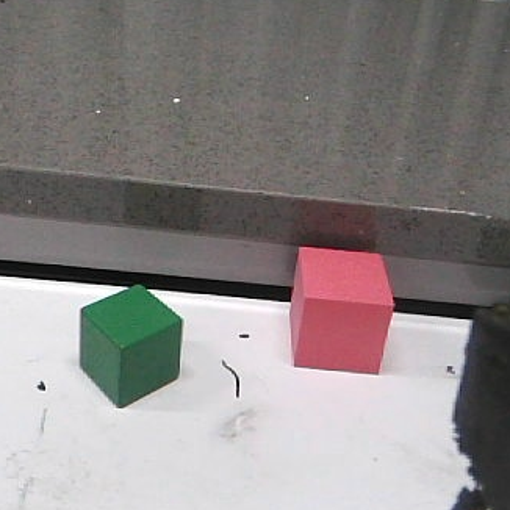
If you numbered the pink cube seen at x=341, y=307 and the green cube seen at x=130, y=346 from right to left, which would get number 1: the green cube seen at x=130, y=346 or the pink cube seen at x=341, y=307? The pink cube.
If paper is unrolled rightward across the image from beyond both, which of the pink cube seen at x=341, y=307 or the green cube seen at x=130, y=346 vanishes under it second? The pink cube.
